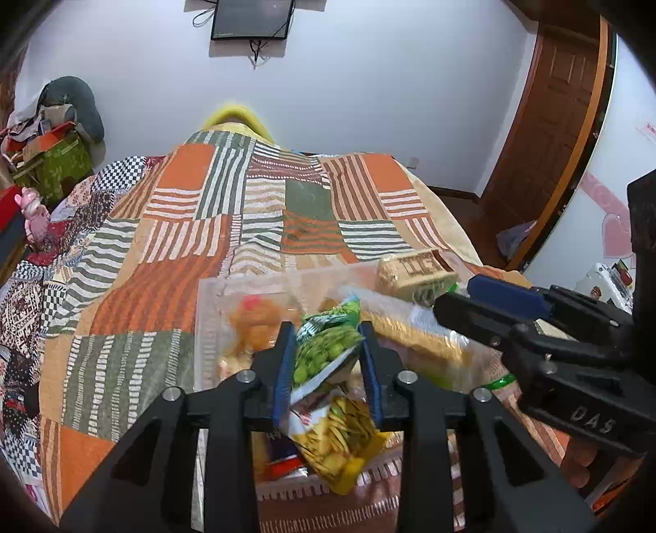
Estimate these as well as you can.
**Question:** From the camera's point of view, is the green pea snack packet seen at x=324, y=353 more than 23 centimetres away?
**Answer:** nope

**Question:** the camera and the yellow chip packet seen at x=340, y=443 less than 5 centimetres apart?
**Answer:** nope

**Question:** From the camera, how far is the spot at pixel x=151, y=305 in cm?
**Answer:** 23.5 centimetres

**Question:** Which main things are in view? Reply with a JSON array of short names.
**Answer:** ["robot gripper", "bed", "patchwork bed cover", "clear plastic bin", "snack packets", "pink stuffed toy", "wooden door", "black panel on wall", "bags"]

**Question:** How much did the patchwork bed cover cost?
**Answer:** The photo can't show what the bed cover cost.

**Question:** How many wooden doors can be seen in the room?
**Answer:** There is one wooden door.

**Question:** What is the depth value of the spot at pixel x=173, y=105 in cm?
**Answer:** 99.4 centimetres

